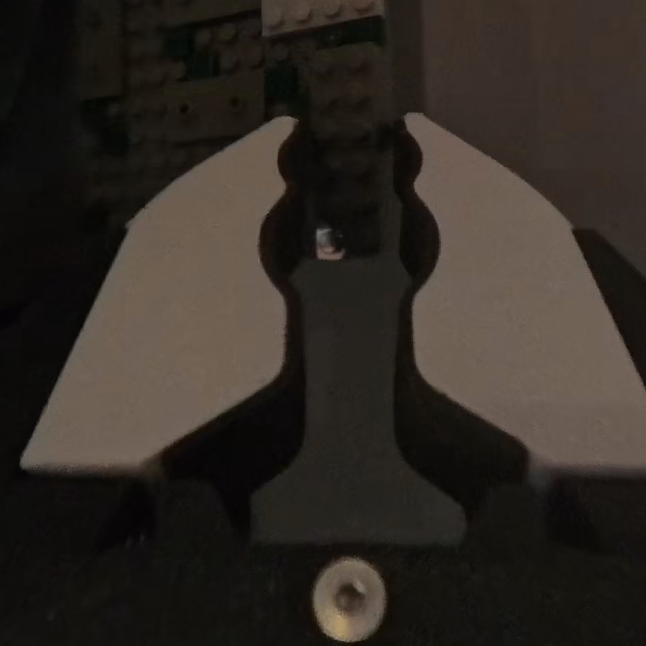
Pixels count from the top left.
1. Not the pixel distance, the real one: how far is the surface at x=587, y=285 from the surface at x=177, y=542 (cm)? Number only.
5.8
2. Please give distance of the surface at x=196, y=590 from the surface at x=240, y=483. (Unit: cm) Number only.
2.2
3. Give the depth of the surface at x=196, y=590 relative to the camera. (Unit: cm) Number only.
5.8
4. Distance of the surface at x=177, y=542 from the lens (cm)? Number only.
6.4
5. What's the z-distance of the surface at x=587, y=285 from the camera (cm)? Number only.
8.4
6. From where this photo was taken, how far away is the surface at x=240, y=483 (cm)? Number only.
8.0
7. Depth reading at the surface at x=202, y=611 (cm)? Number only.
5.7
